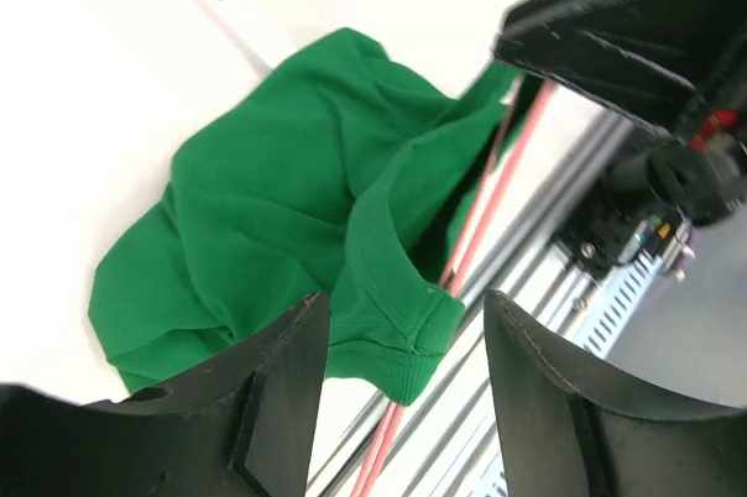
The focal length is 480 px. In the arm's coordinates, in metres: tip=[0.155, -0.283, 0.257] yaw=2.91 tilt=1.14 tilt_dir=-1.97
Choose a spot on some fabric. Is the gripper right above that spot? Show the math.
Fabric: pixel (314, 188)
Spot straight below the gripper: (348, 319)
Gap right in the picture ≈ 0.003 m
Gap up in the picture ≈ 0.110 m
Picture right, in the arm's axes = (cos(yaw), sin(yaw)) = (cos(2.91), sin(2.91)) = (-0.973, 0.230)
Picture up, in the arm's axes = (-sin(yaw), cos(yaw)) = (-0.230, -0.973)
Move = gap right × picture right + gap up × picture up = 0.003 × (-0.973, 0.230) + 0.110 × (-0.230, -0.973) = (-0.028, -0.106) m
New position = tip + move = (0.155, -0.283) + (-0.028, -0.106) = (0.127, -0.389) m
Distance to move = √((-0.028)² + (-0.106)²) = 0.110 m
Lined up (within 0.02 m)? 0.110 ≥ 0.02, so no
